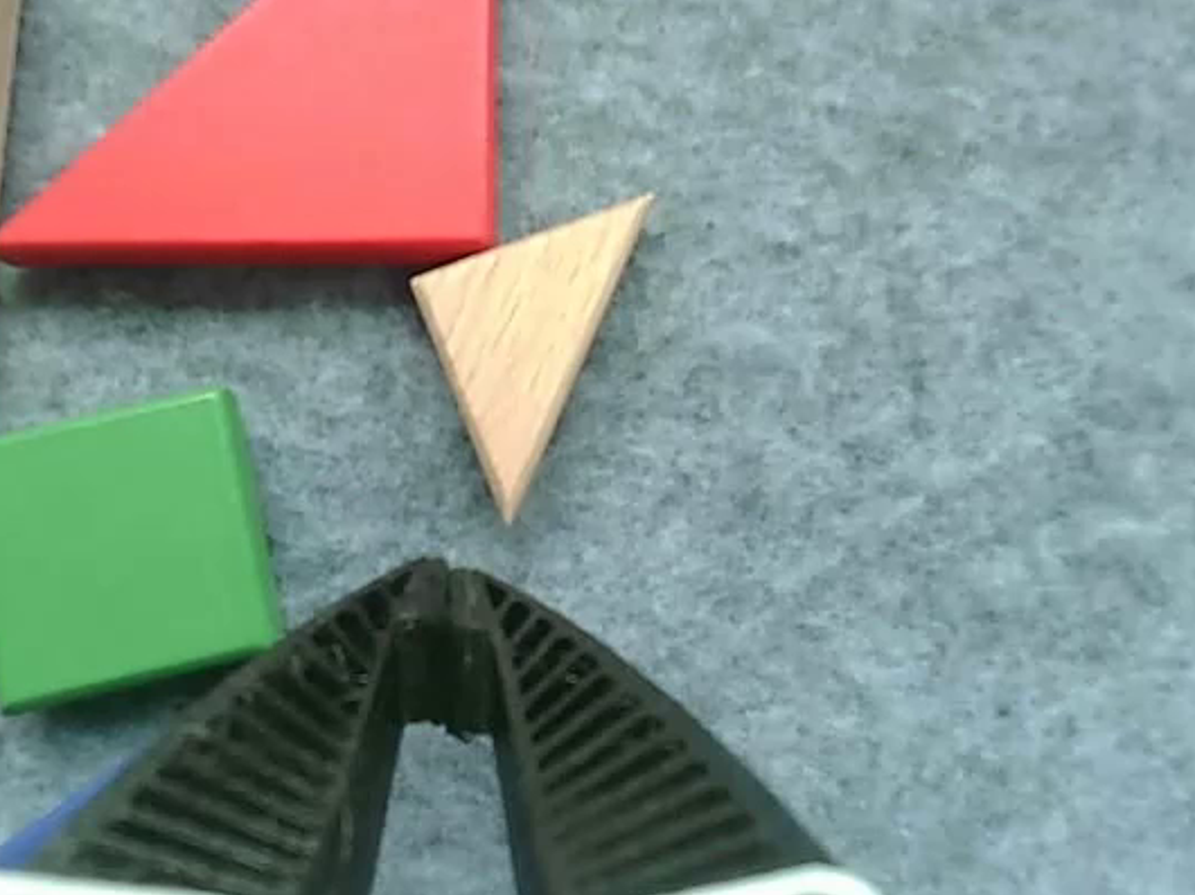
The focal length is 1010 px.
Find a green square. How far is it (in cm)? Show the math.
Pixel: (116, 524)
Opposite edges: (90, 418), (146, 679)
Span in the image = √((146 - 90)² + (679 - 418)²) = 267 px
True span ≈ 3.3 cm
Depth = focal length · true span / span in the image = 1010 · 3.3 / 267 = 12.5 cm
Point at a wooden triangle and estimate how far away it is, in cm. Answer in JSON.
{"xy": [517, 309], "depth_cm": 13.1}
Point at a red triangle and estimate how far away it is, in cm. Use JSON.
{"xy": [325, 134], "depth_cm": 13.6}
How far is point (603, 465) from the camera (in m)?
0.139
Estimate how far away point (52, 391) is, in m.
0.140
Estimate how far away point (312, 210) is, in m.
0.134
